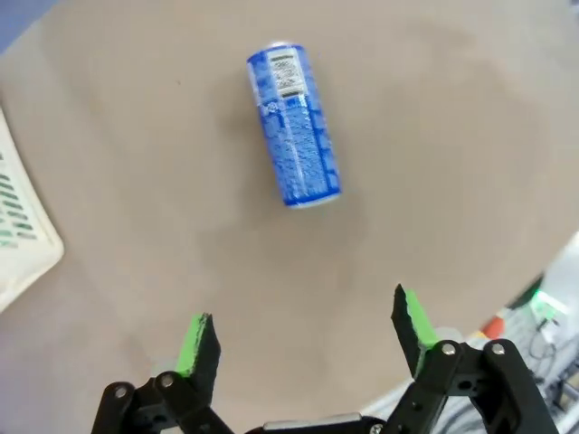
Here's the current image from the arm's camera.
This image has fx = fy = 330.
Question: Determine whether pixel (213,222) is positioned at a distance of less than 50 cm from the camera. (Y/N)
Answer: Y.

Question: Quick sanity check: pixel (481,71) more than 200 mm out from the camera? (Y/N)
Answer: Y.

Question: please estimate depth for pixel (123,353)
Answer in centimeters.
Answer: 31.0 cm.

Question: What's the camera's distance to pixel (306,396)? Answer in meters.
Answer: 0.343 m.

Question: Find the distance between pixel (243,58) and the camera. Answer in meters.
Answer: 0.281 m.

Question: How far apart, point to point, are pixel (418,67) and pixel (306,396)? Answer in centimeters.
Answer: 38.4 cm.

